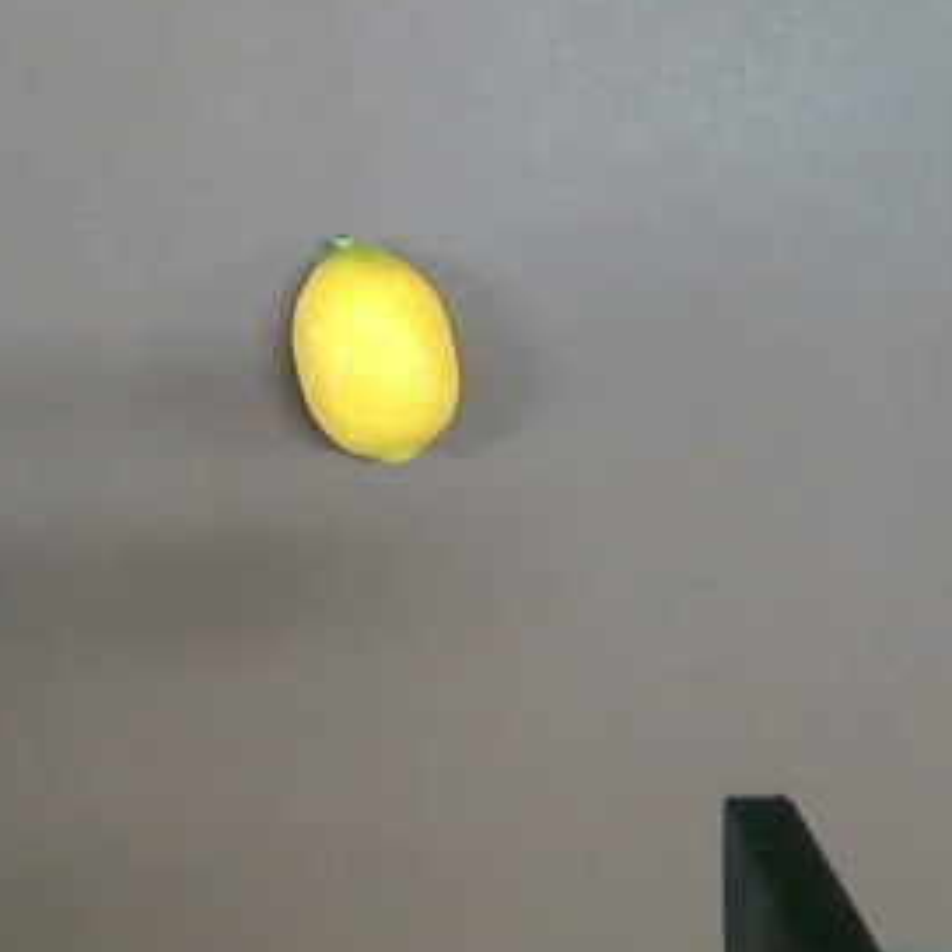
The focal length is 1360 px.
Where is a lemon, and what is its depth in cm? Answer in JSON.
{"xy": [379, 355], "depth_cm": 52.7}
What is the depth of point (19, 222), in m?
0.581
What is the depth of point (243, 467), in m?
0.589
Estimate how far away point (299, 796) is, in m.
0.600
